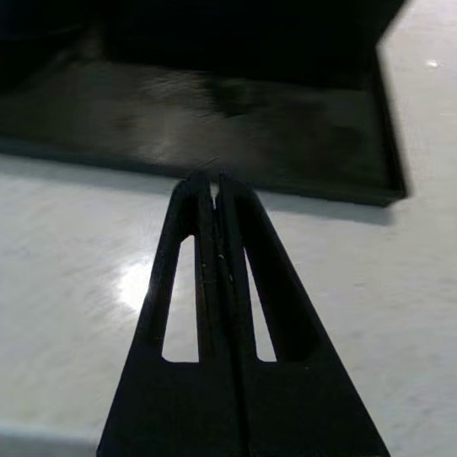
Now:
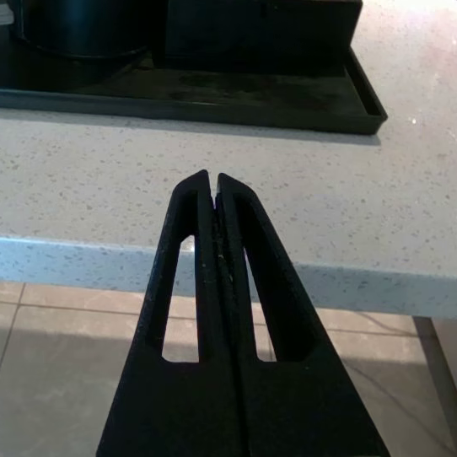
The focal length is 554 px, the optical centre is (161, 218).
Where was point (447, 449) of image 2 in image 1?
hidden
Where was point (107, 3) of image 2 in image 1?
out of view
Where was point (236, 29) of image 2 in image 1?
[225, 13]
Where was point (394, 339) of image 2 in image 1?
hidden
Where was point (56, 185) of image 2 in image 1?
out of view
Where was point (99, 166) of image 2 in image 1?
out of view
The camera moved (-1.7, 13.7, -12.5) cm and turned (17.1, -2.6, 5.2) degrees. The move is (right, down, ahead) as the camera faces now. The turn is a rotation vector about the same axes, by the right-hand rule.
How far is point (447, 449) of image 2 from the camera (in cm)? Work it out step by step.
In image 1: hidden, so can't triangulate
Depth ≈ 114.9 cm
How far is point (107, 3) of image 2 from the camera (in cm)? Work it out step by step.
In image 1: out of view, so can't triangulate
Depth ≈ 44.3 cm
